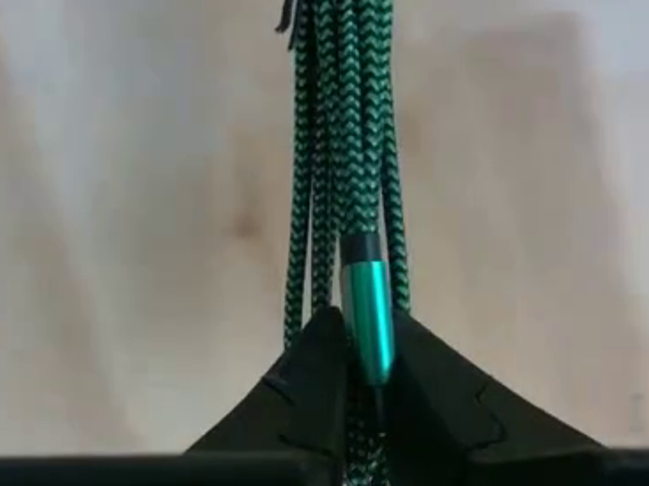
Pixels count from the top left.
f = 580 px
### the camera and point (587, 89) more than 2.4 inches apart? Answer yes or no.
yes

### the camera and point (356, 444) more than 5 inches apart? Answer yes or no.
no

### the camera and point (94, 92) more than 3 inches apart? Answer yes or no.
yes

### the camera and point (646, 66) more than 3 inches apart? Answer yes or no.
yes

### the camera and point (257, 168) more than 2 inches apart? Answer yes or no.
yes

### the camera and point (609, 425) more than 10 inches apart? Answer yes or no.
no

